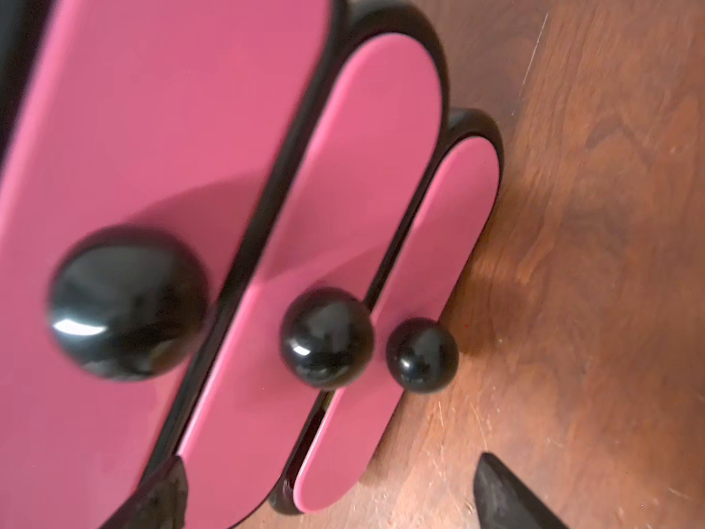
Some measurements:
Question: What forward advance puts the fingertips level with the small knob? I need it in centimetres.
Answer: 5.3

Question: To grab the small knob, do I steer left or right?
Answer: right

